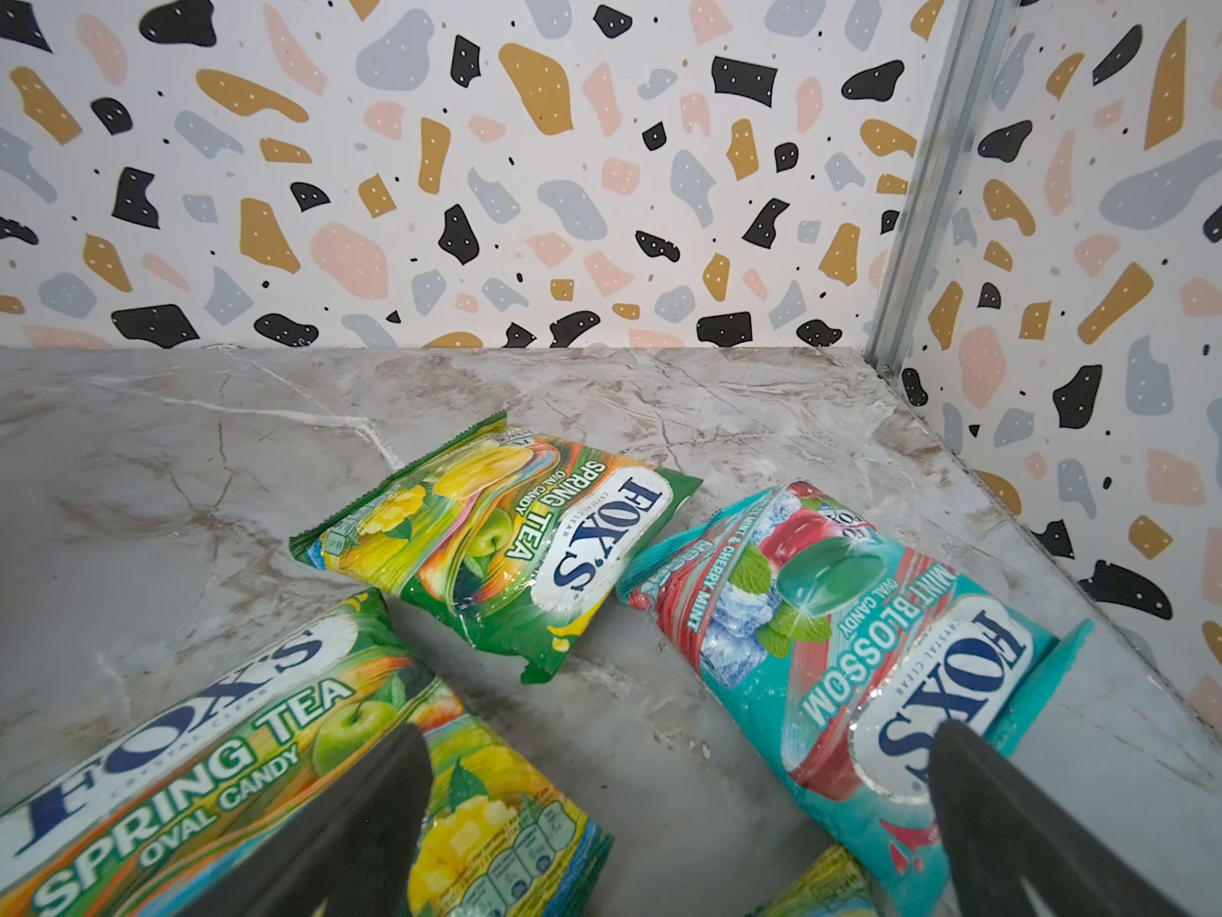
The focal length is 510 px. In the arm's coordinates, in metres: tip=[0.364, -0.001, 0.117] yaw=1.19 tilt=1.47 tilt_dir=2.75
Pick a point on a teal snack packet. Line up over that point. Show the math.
Teal snack packet: pixel (847, 644)
Where the gripper would land: below the image
Offset right in the image ≈ 0.065 m
Offset up in the image ≈ 0.074 m
Image right, in the arm's axes = (cos(yaw), sin(yaw)) = (cos(1.19), sin(1.19)) = (0.372, 0.928)
Image up, in the arm's axes = (-sin(yaw), cos(yaw)) = (-0.928, 0.372)
Move = offset right × image right + offset up × image up = 0.065 × (0.372, 0.928) + 0.074 × (-0.928, 0.372) = (-0.044, 0.088) m
New position = tip + move = (0.364, -0.001) + (-0.044, 0.088) = (0.320, 0.087) m
Length of the move = √((-0.044)² + 0.088²) = 0.098 m
Already lined up (within 0.02 m)? 0.098 ≥ 0.02, so no
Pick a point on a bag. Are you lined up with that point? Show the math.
Bag: pixel (501, 533)
Where the gripper would land: below the image
Offset right in the image ≈ -0.079 m
Offset up in the image ≈ 0.124 m
Image right, in the arm's axes = (cos(yaw), sin(yaw)) = (cos(1.19), sin(1.19)) = (0.372, 0.928)
Image up, in the arm's axes = (-sin(yaw), cos(yaw)) = (-0.928, 0.372)
Move = offset right × image right + offset up × image up = -0.079 × (0.372, 0.928) + 0.124 × (-0.928, 0.372) = (-0.144, -0.027) m
New position = tip + move = (0.364, -0.001) + (-0.144, -0.027) = (0.220, -0.028) m
Length of the move = √((-0.144)² + (-0.027)²) = 0.147 m
Lined up (within 0.02 m)? 0.147 ≥ 0.02, so no
